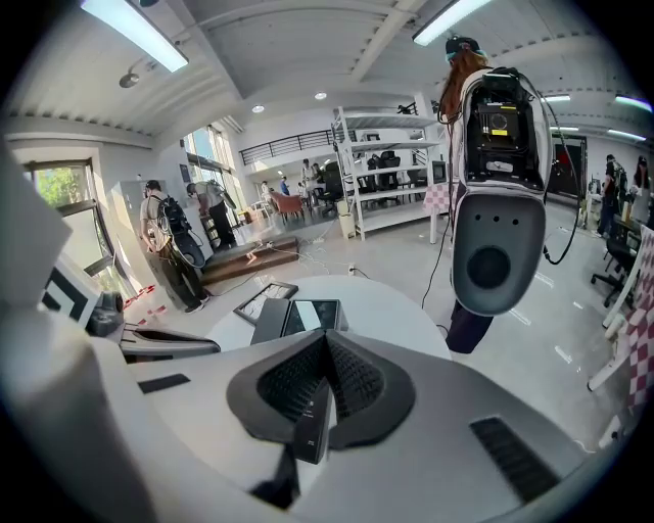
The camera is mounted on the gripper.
- what's the real distance the spot at column 212, row 235 to the spot at column 383, row 126
A rough figure will do.
- The distance separating the spot at column 212, row 235 and the spot at column 383, row 126 is roughly 4.3 meters.
- Estimate depth: the spot at column 212, row 235. A rough figure will do.
- The estimated depth of the spot at column 212, row 235 from the camera is 3.3 meters.
- need distance the spot at column 262, row 277 to the spot at column 259, row 259
A rough figure will do.
- A string stretched from the spot at column 262, row 277 to the spot at column 259, row 259 would measure 0.4 meters.
- Is the spot at column 262, row 277 less than 3 meters from the camera?
- yes
- Quick one: depth of the spot at column 198, row 188? A rough figure will do.
- The distance between the camera and the spot at column 198, row 188 comes out to 2.4 meters.
